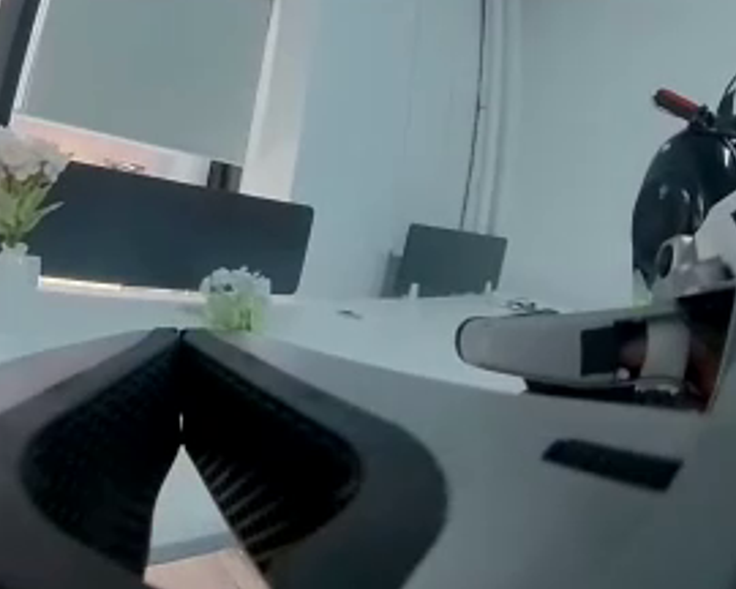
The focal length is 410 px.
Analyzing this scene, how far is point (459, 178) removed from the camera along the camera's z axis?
1826 mm

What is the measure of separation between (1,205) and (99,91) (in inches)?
21.70

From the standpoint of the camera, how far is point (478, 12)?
171.8cm

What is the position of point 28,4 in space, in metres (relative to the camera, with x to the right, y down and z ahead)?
(-0.745, -0.645, 0.557)

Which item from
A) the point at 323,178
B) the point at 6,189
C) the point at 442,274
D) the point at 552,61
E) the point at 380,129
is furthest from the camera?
the point at 552,61

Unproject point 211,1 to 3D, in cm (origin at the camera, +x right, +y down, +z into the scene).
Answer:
(-37.7, -80.2, 89.6)

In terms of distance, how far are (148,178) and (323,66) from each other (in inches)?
25.15

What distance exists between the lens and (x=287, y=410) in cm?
8.4

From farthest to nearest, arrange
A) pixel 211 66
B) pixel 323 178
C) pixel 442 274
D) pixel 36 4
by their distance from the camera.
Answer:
pixel 442 274 → pixel 323 178 → pixel 211 66 → pixel 36 4

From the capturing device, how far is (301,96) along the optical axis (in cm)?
104.1

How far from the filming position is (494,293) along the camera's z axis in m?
2.02

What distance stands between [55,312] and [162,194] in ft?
1.02

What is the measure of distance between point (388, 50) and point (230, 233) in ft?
2.83

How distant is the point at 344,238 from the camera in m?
1.32

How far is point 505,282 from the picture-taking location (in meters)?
2.08

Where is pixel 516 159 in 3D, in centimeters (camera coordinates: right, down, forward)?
(71.8, -57.3, 199.7)

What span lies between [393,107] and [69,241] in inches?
43.95

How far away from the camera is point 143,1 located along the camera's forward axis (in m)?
0.75

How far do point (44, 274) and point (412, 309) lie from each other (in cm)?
102.7

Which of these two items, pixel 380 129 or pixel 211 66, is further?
pixel 380 129

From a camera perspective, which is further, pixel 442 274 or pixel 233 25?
pixel 442 274

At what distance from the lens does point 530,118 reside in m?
1.94

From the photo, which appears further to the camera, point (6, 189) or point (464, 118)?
point (464, 118)
